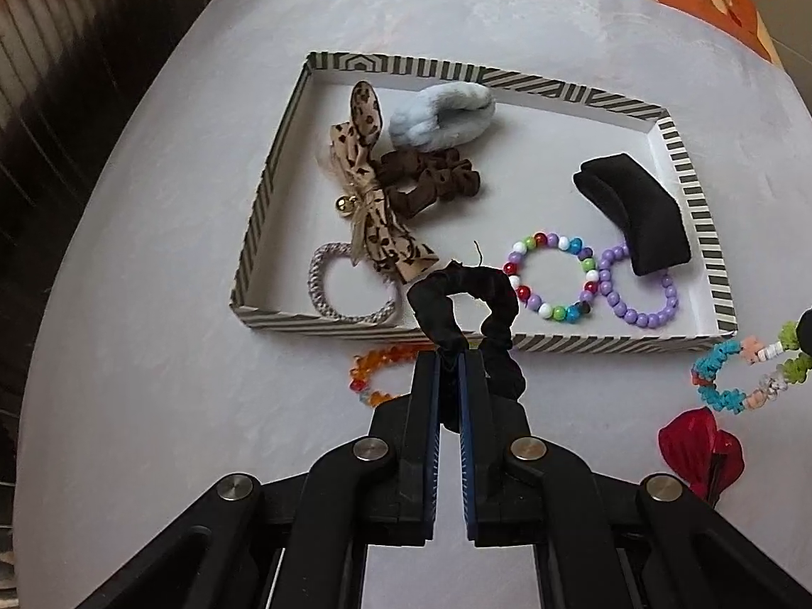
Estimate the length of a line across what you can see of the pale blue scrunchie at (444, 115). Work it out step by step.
Real size ~ 4.6 cm
Edge pixels: (435, 85), (446, 148)
Apparent size = sqrt((446 - 435)**2 + (148 - 85)**2) = 64 px
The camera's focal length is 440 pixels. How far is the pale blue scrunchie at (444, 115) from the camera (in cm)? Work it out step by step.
Depth = focal length * real size / apparent size = 440 * 4.6 / 64 = 31.6 cm
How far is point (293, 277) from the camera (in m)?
0.262
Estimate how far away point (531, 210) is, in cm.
31.7
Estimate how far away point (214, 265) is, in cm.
25.7
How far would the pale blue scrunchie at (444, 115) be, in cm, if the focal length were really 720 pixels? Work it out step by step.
Depth = focal length * real size / apparent size = 720 * 4.6 / 64 = 51.7 cm
